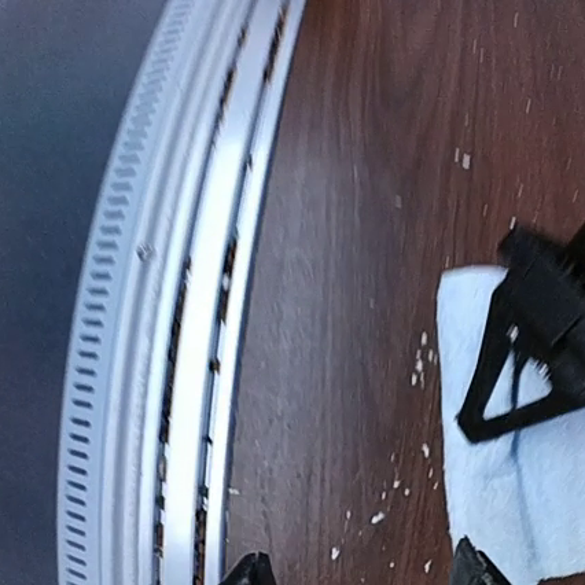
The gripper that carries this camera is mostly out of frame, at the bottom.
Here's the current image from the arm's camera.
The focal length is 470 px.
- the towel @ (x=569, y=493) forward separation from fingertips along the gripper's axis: 4 in
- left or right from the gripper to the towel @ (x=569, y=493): right
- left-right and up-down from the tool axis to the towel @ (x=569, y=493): right by 5 in / down by 3 in
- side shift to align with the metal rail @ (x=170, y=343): left by 5 in
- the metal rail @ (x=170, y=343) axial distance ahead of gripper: 7 in
